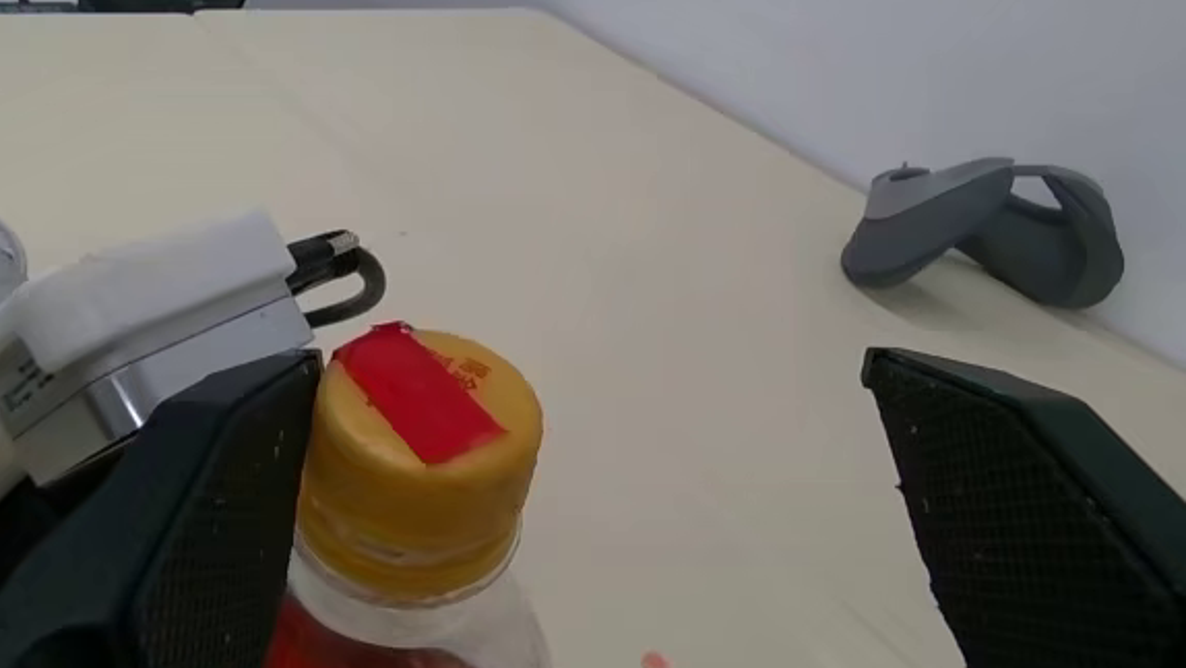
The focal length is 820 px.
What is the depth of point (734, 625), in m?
0.298
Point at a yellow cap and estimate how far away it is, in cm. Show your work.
Location: (412, 526)
Edges: (384, 597), (449, 336)
Size in pixels = √((449 − 384)² + (597 − 336)²) = 269 px
Physical size ≈ 3.3 cm
Depth = focal length × physical size ÷ size in pixels = 820 × 3.3 ÷ 269 = 10.1 cm
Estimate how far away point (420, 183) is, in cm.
50.3
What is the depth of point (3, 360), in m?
0.119
